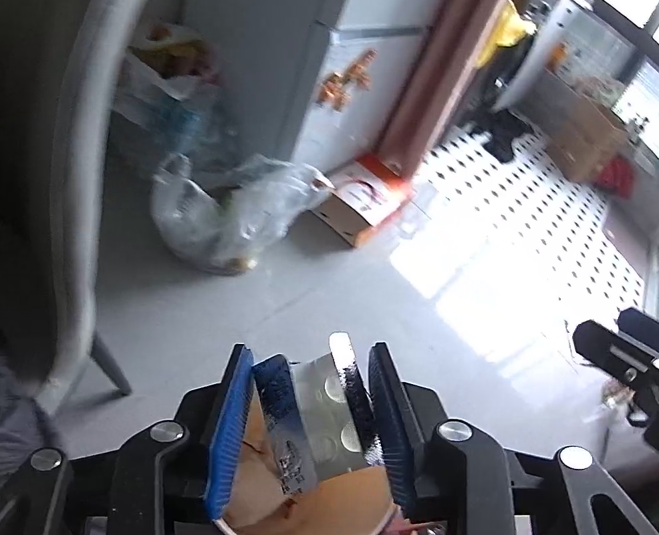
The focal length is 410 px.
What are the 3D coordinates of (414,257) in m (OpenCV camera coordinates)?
(0.266, -0.030, 1.264)

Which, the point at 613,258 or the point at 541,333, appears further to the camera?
the point at 613,258

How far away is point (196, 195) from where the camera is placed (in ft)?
2.838

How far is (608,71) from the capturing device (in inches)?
79.54

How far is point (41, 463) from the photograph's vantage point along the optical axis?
0.193 feet

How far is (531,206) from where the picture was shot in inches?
67.70

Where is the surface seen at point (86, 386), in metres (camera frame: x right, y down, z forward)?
(-0.500, 0.253, 0.722)

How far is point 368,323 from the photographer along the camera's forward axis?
1062 mm

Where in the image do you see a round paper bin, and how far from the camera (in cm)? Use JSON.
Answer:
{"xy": [302, 526], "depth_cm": 54.8}

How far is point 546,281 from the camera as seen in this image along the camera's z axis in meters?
1.440

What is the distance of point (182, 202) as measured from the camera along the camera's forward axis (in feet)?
2.836

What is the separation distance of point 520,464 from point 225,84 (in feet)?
3.591

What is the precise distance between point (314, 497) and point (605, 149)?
236.0 cm

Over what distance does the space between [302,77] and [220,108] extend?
0.890 feet

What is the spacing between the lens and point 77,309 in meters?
0.321

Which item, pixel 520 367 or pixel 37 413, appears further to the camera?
pixel 520 367

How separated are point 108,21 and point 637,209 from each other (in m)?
3.055

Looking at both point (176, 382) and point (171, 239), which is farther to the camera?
point (171, 239)
